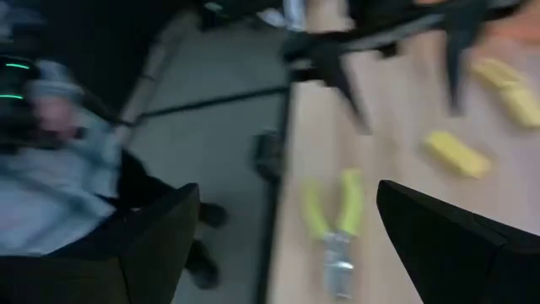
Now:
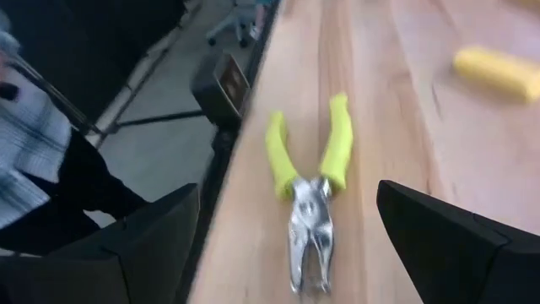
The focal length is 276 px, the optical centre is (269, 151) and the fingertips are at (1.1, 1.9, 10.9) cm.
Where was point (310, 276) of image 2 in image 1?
[339, 290]
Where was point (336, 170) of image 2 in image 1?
[351, 227]
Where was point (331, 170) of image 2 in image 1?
[348, 228]
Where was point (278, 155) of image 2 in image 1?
[312, 215]
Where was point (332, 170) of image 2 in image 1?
[349, 228]
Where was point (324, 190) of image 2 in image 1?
[344, 240]
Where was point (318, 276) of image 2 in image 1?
[344, 290]
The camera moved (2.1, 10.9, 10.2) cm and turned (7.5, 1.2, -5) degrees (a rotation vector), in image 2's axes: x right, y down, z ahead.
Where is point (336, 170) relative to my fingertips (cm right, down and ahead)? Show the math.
Same point in image 1: (351, 227)
Lens distortion: small
With the camera's turn undone = (351, 227) rotated by (-7.5, -1.2, 5) degrees = (340, 274)
Parallax in y = 274 - 170 = 104 px
Pixels from centre = 274 - 151 = 123 px
Depth = (focal length * move down - pixels from centre * move ahead) / parallax = (276 * 10.9 - 123 * 10.2) / 104 = (3008.4 - 1254.6) / 104 = 1753.8 / 104 = 16.9 cm
Right of the camera = (x - centre x) * depth / focal length = (336 - 269) * 16.9 / 276 = 4.1 cm
Down from the camera = (y - centre y) * depth / focal length = (170 - 151) * 16.9 / 276 = 1.2 cm
From the fingertips = (right, down, depth) - fingertips = (4.1, 1.2, 16.9) - (1.1, 1.9, 10.9) = (3.0, -0.7, 6.0) cm
Between the fingers? no
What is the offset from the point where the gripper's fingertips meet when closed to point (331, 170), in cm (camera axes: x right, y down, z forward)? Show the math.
Same point in image 1: (348, 228)
Lens distortion: small
With the camera's turn undone = (348, 228) rotated by (-7.5, -1.2, 5) degrees = (337, 275)
Parallax in y = 275 - 170 = 105 px
Pixels from centre = 275 - 151 = 124 px
Depth = (focal length * move down - pixels from centre * move ahead) / parallax = (276 * 10.9 - 124 * 10.2) / 105 = (3008.4 - 1264.8) / 105 = 1743.6 / 105 = 16.6 cm
Right of the camera = (x - centre x) * depth / focal length = (331 - 269) * 16.6 / 276 = 3.7 cm
Down from the camera = (y - centre y) * depth / focal length = (170 - 151) * 16.6 / 276 = 1.1 cm
From the fingertips = (right, down, depth) - fingertips = (3.7, 1.1, 16.6) - (1.1, 1.9, 10.9) = (2.6, -0.8, 5.7) cm
Between the fingers? no
